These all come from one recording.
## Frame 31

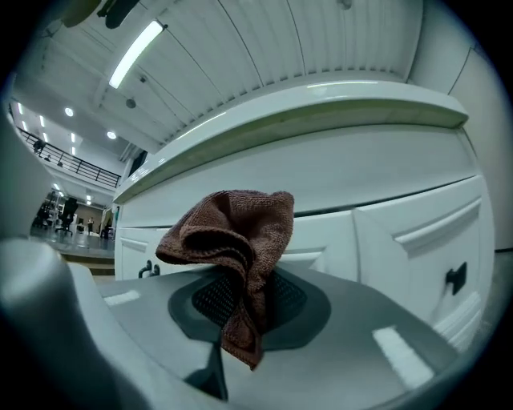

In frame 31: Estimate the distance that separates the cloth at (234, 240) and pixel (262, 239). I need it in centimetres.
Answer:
2.0 centimeters.
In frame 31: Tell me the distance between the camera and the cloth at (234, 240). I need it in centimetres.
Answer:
7.7 centimeters.
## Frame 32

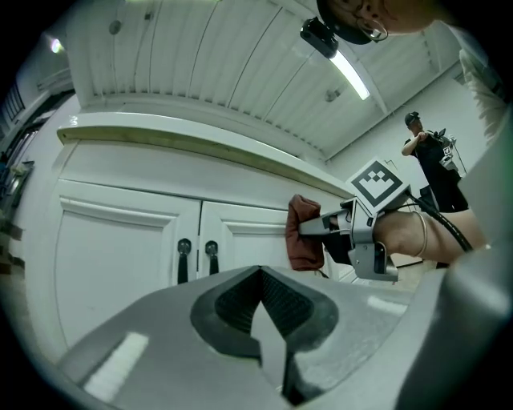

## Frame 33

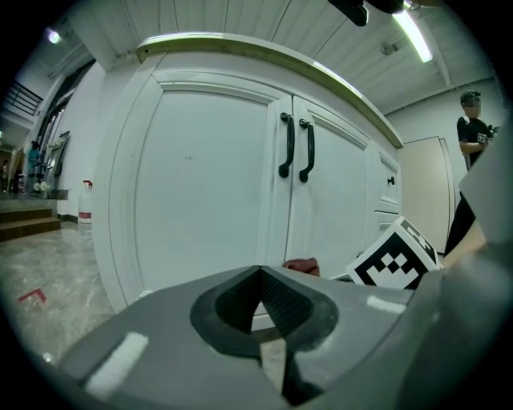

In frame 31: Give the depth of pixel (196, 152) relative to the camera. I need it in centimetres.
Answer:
15.0 centimeters.
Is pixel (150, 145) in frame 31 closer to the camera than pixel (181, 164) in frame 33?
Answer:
No.
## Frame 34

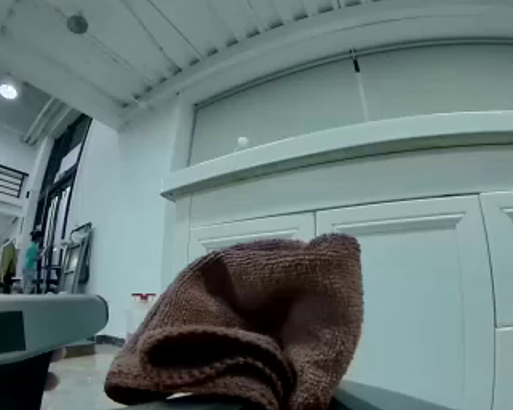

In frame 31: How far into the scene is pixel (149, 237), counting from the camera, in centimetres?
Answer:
19.5 centimeters.
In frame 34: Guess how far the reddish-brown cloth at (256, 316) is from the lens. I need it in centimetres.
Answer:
9.3 centimeters.
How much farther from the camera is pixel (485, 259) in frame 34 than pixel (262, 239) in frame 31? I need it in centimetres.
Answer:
19.1 centimeters.
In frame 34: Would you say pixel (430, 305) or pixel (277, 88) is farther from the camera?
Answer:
Pixel (277, 88).
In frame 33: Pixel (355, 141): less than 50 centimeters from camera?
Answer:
Yes.
